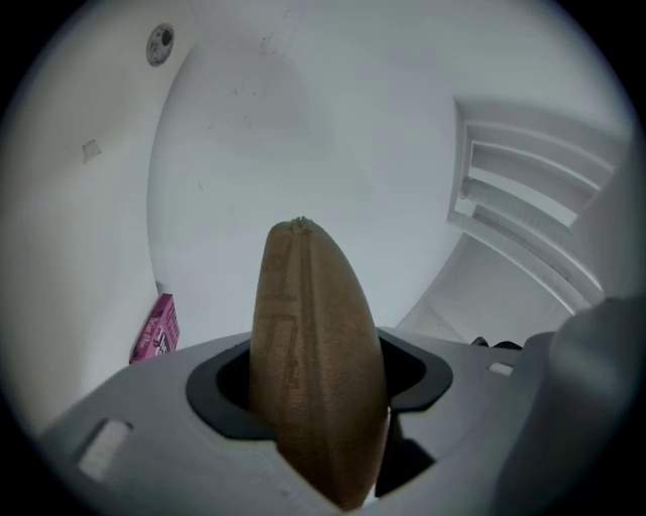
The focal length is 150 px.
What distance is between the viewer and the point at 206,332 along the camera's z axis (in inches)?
18.72

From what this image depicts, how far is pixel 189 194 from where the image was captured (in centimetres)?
26.1

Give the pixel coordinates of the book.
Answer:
(155,330)

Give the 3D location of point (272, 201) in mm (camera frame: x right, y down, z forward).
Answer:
(-134, -140, 366)

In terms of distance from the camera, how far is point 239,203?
331 millimetres

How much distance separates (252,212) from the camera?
35.7 centimetres

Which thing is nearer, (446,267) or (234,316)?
(234,316)

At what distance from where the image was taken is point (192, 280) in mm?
360

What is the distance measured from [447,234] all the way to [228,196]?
1.30m

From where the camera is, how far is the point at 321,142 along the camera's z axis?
0.33 m

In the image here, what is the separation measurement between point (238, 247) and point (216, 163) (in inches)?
8.56

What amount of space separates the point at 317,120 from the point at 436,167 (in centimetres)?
60.1

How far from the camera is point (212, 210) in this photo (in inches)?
12.01

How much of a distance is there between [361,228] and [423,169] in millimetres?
383

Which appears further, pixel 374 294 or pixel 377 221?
pixel 374 294

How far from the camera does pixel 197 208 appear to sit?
0.934 ft

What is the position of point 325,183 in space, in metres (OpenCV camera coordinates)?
(0.003, -0.201, 0.402)

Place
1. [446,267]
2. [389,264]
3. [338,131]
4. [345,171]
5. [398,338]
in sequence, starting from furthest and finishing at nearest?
[446,267] → [389,264] → [345,171] → [338,131] → [398,338]

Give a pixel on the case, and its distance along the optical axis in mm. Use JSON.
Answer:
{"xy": [313, 353], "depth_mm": 62}
